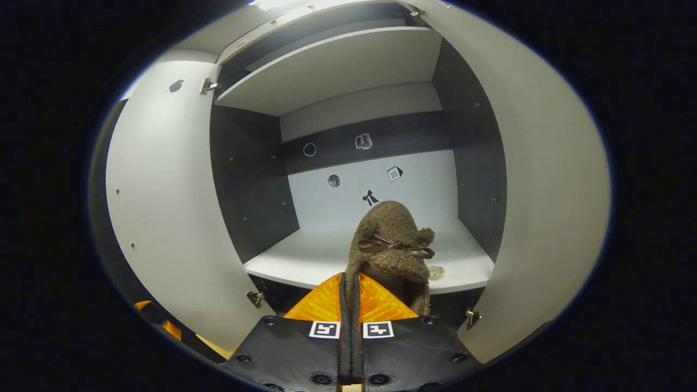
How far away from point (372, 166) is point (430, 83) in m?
0.327

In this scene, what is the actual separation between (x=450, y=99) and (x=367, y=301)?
0.409m

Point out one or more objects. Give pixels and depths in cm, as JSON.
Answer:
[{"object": "brown fuzzy shoe", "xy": [391, 239], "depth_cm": 14.4}]

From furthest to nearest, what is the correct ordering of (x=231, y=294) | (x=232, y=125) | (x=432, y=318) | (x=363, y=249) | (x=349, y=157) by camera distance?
(x=349, y=157), (x=232, y=125), (x=231, y=294), (x=363, y=249), (x=432, y=318)

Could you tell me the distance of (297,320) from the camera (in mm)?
65

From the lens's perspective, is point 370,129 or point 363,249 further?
point 370,129

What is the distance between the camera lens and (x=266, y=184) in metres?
0.444

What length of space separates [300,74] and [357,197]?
39.0cm

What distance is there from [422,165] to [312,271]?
379 mm

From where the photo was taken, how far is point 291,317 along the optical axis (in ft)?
0.245

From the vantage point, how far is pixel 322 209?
531 millimetres

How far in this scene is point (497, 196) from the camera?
7.01 inches

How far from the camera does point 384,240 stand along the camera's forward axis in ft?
0.471

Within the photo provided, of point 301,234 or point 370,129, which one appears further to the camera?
point 301,234

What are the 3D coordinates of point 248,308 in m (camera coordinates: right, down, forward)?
(-0.240, 0.290, 0.279)

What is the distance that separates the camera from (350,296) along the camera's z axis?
0.106m

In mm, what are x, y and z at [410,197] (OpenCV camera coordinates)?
(163, -7, 444)

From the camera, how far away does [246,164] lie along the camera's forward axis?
1.231ft
